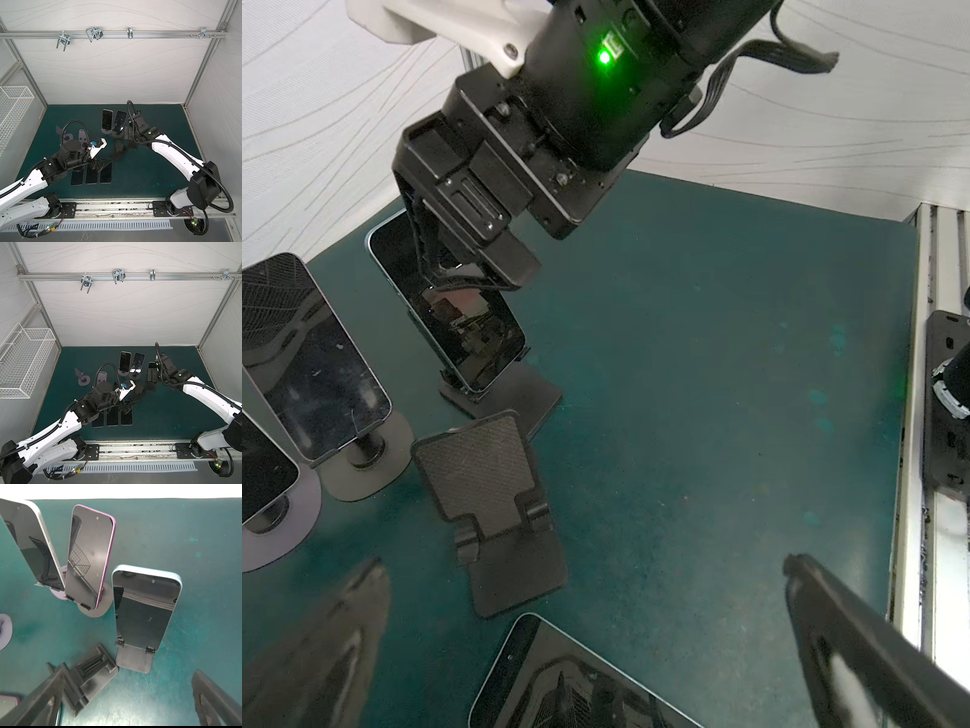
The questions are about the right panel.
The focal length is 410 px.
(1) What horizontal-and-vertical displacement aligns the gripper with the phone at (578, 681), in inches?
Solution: 0.1 left, 8.3 down
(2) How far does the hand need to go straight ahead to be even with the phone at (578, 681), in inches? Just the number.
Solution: 3.3
